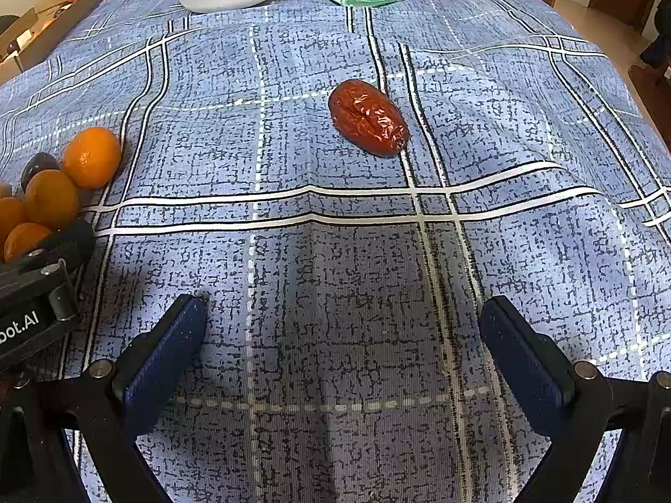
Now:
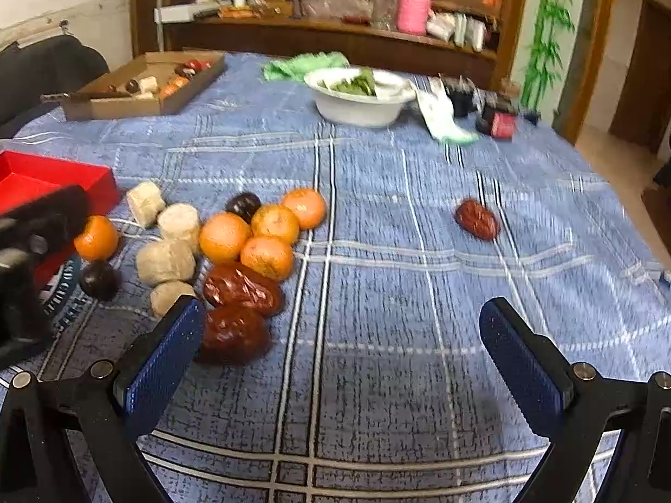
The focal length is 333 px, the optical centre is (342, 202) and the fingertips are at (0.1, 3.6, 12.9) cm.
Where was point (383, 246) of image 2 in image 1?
[190, 196]
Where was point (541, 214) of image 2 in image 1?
[492, 100]
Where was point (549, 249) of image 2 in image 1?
[506, 172]
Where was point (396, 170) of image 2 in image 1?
[243, 57]
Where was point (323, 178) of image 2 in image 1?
[148, 96]
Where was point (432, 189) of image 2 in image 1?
[298, 76]
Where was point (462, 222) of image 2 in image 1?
[339, 126]
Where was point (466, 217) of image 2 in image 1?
[342, 116]
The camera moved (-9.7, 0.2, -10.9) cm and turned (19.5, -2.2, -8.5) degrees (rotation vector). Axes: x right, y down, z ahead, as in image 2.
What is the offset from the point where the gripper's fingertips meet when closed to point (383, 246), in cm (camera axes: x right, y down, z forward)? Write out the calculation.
Match in image 1: (190, 196)
Lens distortion: small
With the camera's turn undone = (190, 196) rotated by (-19.5, 2.2, 8.5) degrees = (193, 289)
Shift in x = 193 - 383 = -190 px
Pixels from centre = 193 - 342 = -149 px
Depth = (focal length * move right - pixels from centre * move ahead) / shift = (333 * (-9.7) - (-149) * (-10.9)) / (-190) = (-3230.1 - 1624.1) / (-190) = -4854.2 / (-190) = 25.5 cm
Right of the camera = (x - centre x) * depth / focal length = (383 - 342) * 25.5 / 333 = 3.1 cm
Down from the camera = (y - centre y) * depth / focal length = (246 - 202) * 25.5 / 333 = 3.4 cm
Offset = (right, down, depth) - fingertips = (3.1, 3.4, 25.5) - (0.1, 3.6, 12.9) = (3.0, -0.2, 12.6) cm
Between the fingers? no
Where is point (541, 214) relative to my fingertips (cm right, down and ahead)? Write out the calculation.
Match in image 1: (492, 100)
Lens distortion: too large to triangulate
Estimated depth: about 26.4 cm
Right of the camera: about 18.2 cm
Down from the camera: about 1.1 cm
Offset = (right, down, depth) - fingertips = (18.2, 1.1, 26.4) - (0.1, 3.6, 12.9) = (18.1, -2.5, 13.5) cm
Between the fingers? no
